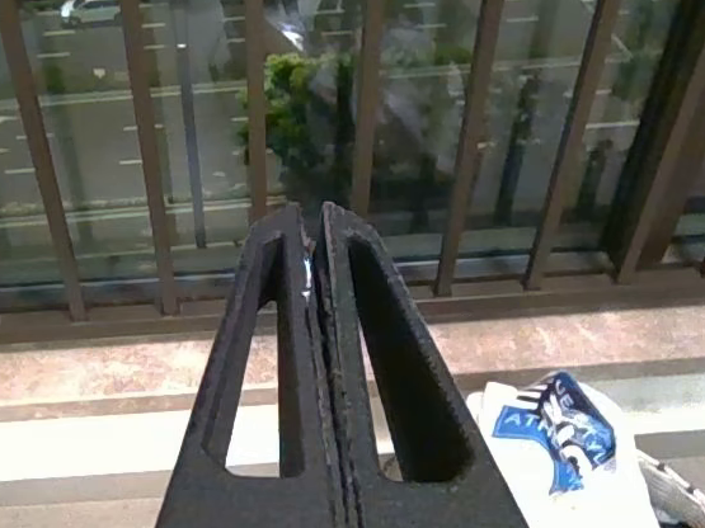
The white garment at pixel [572, 458] has a depth from the camera of 90.6 centimeters.
The distance between the lens and the spot at [557, 173] is 109.4 centimeters.
The depth of the spot at [466, 229] is 116.6 centimeters.
The picture puts the spot at [113, 293] at a depth of 113.0 centimeters.
